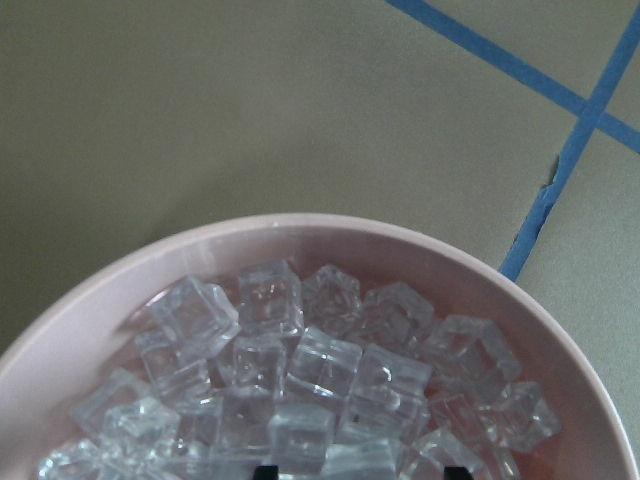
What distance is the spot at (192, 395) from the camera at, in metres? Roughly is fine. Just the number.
0.17
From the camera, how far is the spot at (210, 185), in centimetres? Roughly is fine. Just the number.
22
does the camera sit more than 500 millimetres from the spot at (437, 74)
No.
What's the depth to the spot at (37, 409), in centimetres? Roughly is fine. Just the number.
15
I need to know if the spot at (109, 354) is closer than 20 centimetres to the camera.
Yes.
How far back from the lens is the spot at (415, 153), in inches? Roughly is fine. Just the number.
9
